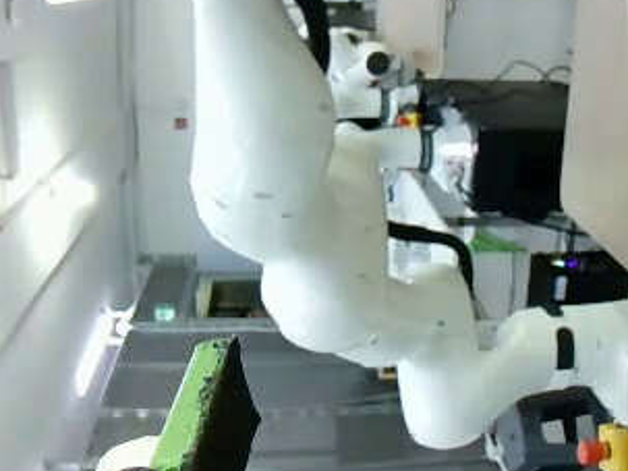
Tell me the distance from the viewpoint to point (591,171). Its depth is about 0.95 m.
Tell me the distance from the viewpoint to point (90,28). Its depth is about 5.25 m.
Tell me the distance from the viewpoint to point (144,117). Its depth is about 6.58 m.
Tell me the distance from the viewpoint to point (498,366). Its depth is about 0.89 m.
Tell me the distance from the viewpoint to point (123,52). Its depth is about 6.32 m.
Tell me the distance from the viewpoint to point (34,223). Its depth is about 4.06 m.
Please report the distance between the lens and point (152,256). It's about 6.95 m away.
what is distance between point (123,52) and point (34,223) Just about 2.71 m.
